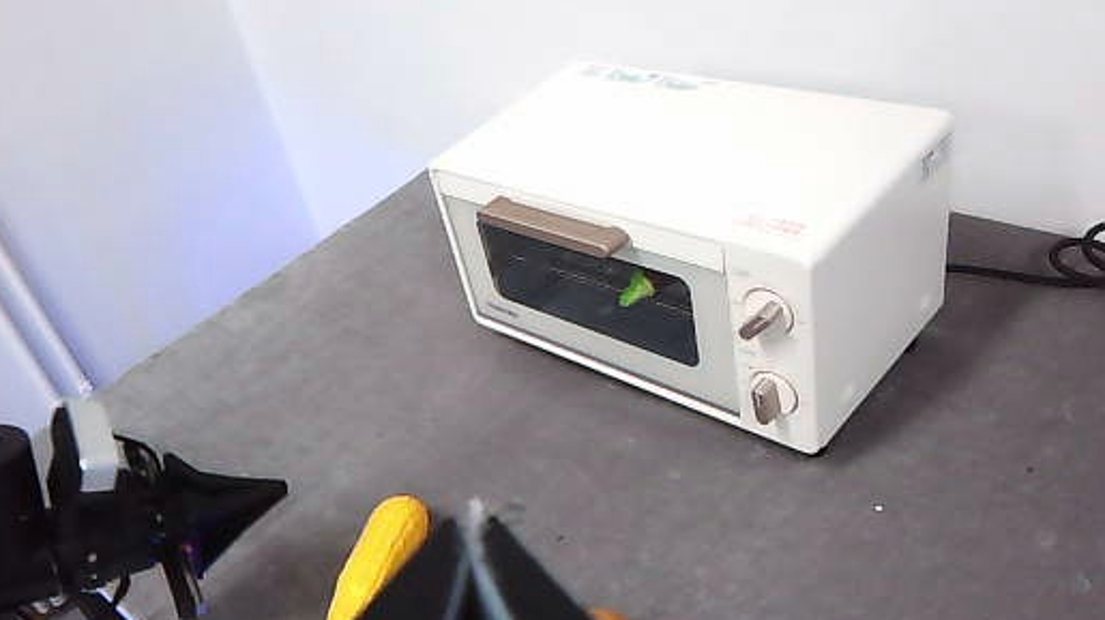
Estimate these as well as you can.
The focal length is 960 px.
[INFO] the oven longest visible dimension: 16.4 inches
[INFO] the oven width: 10.7 inches
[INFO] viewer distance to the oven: 28.0 inches
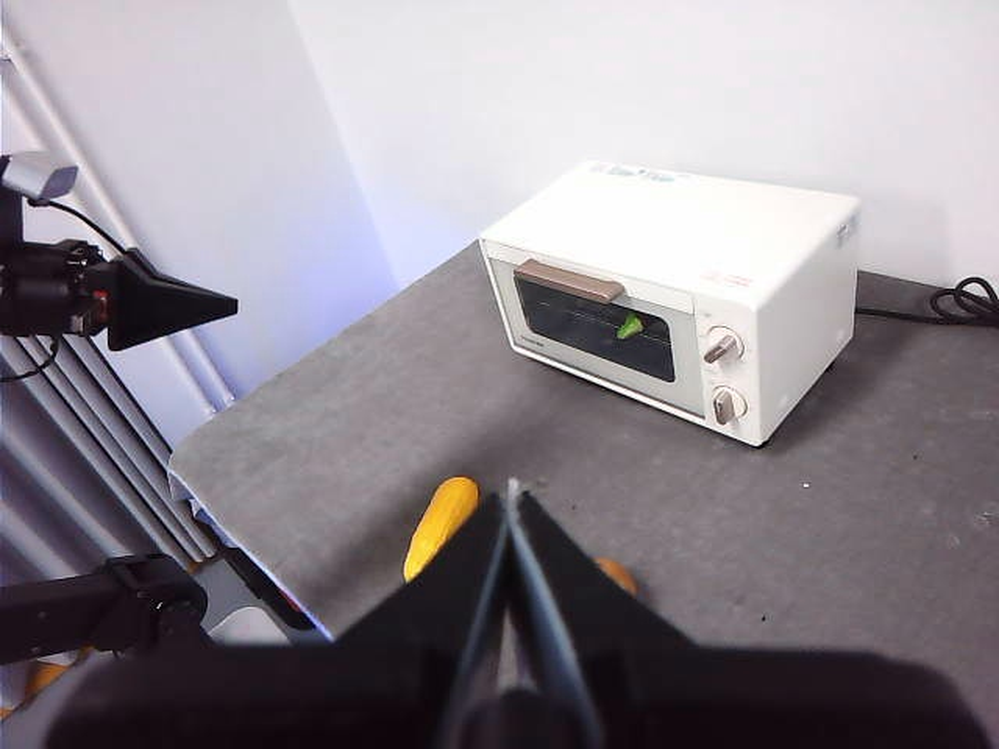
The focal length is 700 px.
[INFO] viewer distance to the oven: 26.3 inches
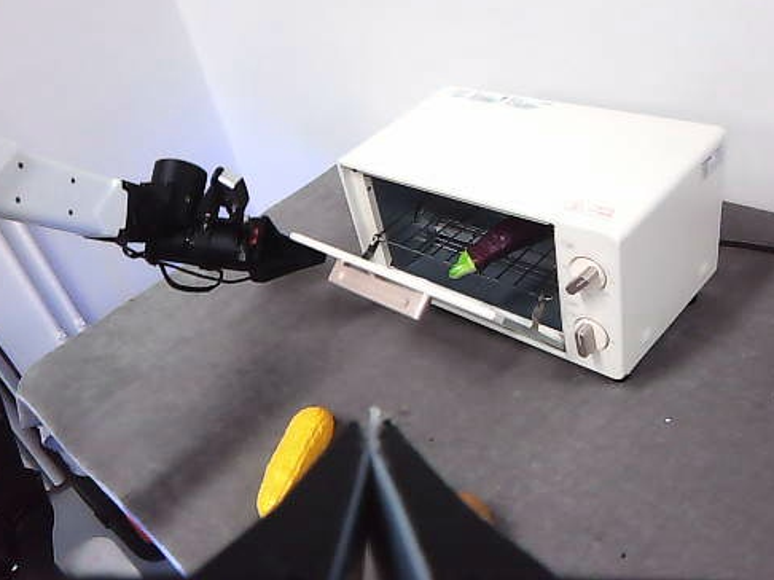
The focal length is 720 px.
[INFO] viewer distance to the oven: 26.9 inches
